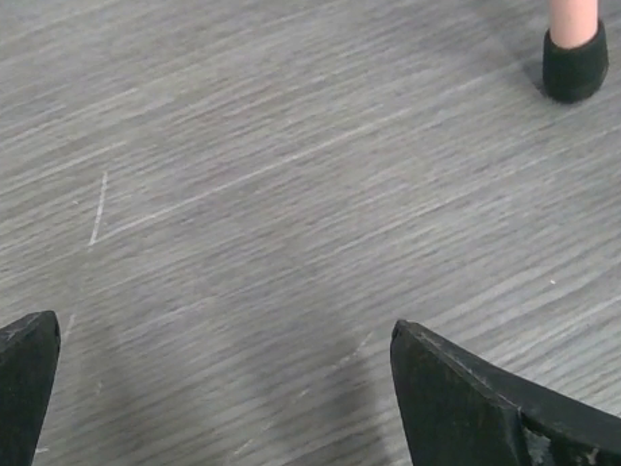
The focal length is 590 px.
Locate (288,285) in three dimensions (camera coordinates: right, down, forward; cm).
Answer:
(-0.8, 1.7, 19.2)

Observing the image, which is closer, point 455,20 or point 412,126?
point 412,126

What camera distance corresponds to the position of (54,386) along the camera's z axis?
0.562ft

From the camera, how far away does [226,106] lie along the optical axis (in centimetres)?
22.0

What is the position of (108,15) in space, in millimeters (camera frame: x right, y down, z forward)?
(-83, -89, 234)

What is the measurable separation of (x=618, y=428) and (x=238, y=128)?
161 millimetres

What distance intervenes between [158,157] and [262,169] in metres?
0.038

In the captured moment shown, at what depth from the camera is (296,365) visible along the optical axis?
18.1 centimetres

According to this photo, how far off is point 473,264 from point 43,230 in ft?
0.479

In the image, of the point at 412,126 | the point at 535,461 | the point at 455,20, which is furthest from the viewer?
the point at 455,20

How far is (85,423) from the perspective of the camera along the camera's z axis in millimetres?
168

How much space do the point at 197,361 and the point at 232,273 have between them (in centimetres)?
3.1

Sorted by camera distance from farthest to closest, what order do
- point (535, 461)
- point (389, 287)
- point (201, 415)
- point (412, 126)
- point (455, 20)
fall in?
point (455, 20)
point (412, 126)
point (389, 287)
point (201, 415)
point (535, 461)

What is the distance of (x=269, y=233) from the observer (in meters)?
0.199

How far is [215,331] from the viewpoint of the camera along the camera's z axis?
18.3cm

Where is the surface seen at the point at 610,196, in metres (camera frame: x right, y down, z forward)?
(0.101, -0.012, 0.215)

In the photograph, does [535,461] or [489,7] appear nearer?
[535,461]

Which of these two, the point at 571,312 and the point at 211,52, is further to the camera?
the point at 211,52

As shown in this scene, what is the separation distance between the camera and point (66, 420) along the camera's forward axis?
6.61 inches

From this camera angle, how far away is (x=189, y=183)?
205 mm

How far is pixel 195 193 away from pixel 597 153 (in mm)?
143

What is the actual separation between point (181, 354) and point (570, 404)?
4.59 inches

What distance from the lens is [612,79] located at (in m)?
0.237
